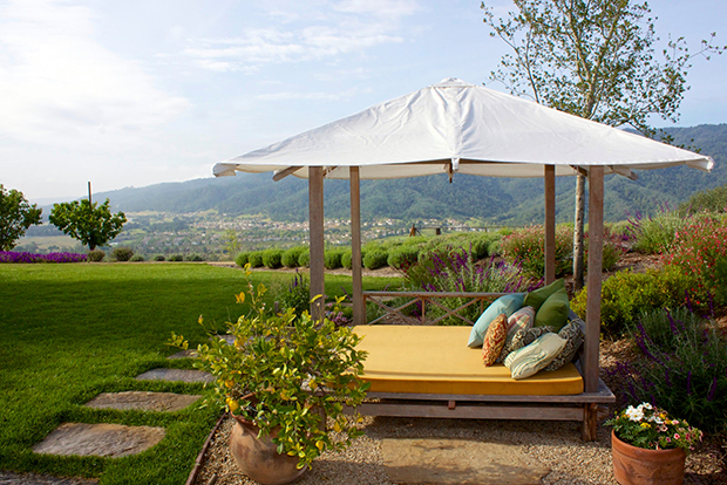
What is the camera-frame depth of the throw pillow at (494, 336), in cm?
352.0
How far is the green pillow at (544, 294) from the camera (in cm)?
402.7
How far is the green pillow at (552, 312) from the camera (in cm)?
359.0
